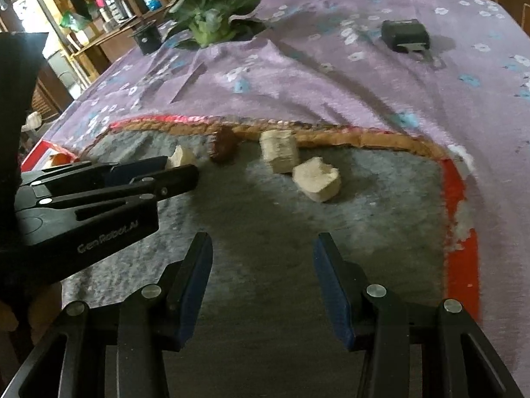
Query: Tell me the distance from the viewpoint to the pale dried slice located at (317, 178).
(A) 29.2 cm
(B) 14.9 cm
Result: (B)
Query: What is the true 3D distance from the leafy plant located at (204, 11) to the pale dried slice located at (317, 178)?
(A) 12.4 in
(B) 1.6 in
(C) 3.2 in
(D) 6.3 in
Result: (A)
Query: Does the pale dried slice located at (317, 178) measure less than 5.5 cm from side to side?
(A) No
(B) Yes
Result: (B)
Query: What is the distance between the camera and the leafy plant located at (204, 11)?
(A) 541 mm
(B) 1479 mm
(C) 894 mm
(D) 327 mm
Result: (D)
